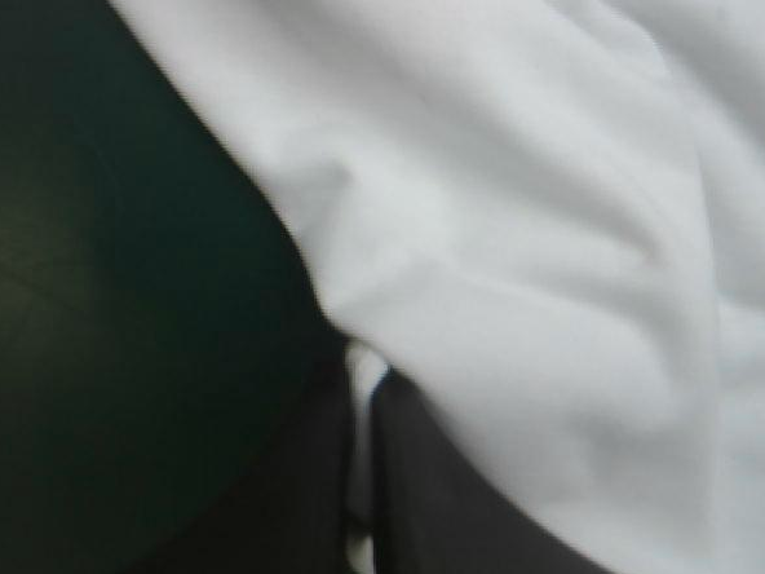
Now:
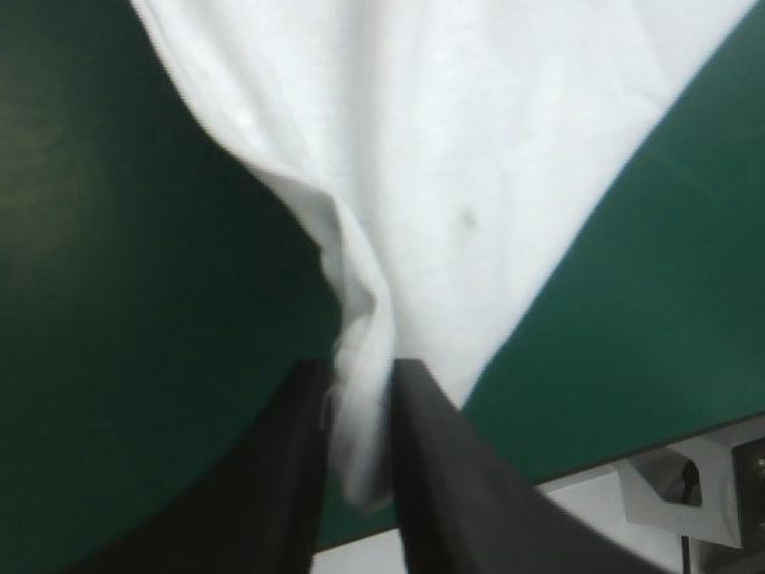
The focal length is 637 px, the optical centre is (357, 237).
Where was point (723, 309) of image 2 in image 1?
out of view
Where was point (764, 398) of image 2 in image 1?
out of view
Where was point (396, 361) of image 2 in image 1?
moved
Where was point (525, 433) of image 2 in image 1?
out of view
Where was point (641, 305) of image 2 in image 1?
out of view
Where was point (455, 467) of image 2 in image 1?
on the gripper
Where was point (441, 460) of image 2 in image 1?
on the gripper
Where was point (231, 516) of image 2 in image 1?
on the gripper
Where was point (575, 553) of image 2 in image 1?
on the gripper
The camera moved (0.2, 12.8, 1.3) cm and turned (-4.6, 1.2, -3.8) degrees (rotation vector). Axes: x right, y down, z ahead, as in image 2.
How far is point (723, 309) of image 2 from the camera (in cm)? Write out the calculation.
In image 1: out of view, so can't triangulate
Depth: about 19.4 cm
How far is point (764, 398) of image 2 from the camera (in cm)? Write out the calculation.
In image 1: out of view, so can't triangulate
Depth: about 20.8 cm
